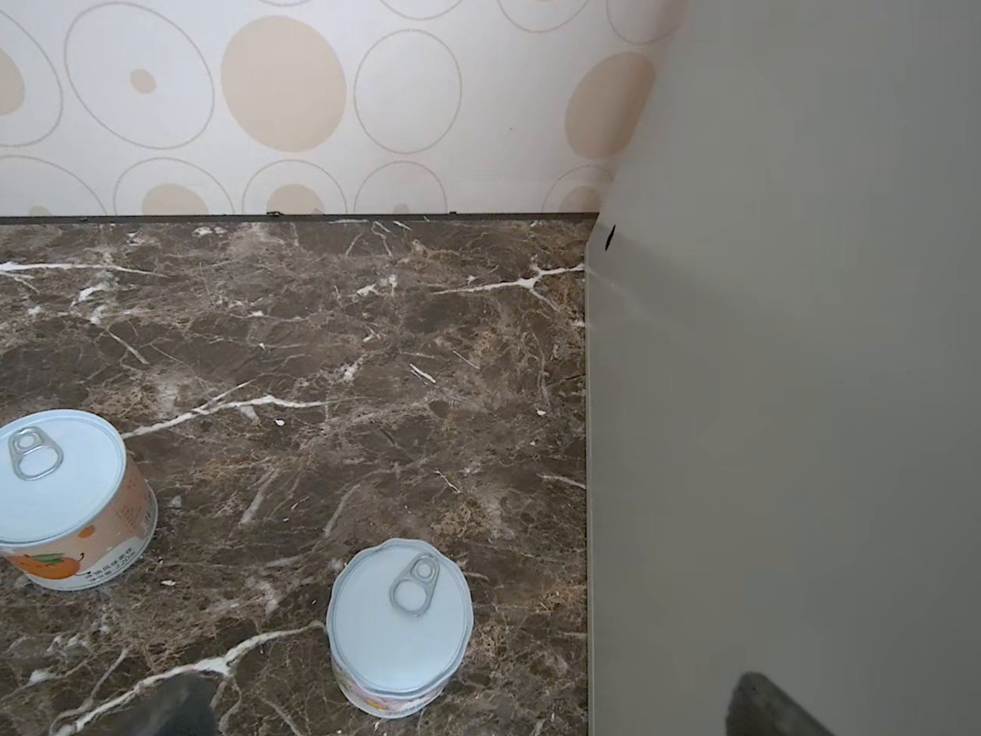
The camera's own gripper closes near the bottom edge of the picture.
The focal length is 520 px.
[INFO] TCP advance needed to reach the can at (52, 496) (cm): 16.1
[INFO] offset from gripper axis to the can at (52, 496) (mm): 209 left, 68 down
